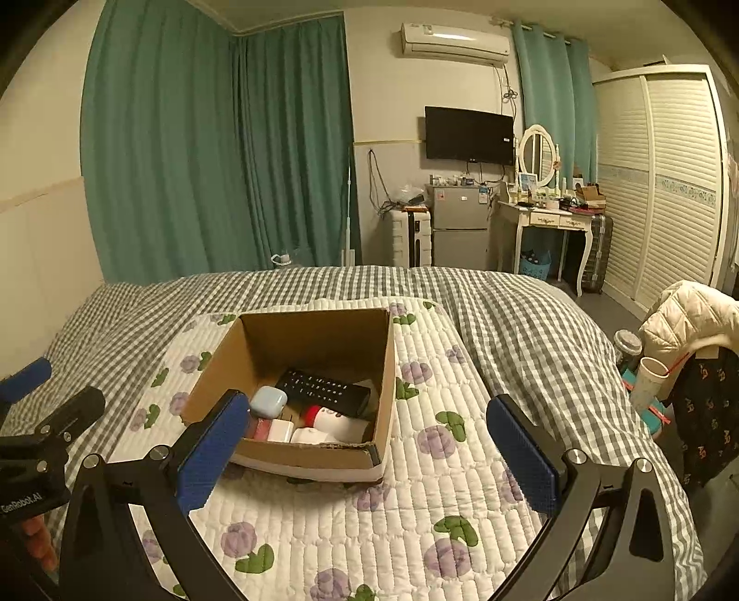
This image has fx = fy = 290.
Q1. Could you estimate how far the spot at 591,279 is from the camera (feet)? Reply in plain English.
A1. It's roughly 6.1 ft from the lens.

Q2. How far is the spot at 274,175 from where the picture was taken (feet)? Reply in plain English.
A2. Its depth is about 6.8 ft.

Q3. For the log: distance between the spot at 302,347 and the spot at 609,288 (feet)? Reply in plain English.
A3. About 8.5 ft, straight-line.

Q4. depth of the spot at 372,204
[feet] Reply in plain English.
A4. The spot at 372,204 sits about 7.1 ft away.

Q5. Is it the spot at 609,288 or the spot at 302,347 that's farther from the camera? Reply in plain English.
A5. the spot at 609,288

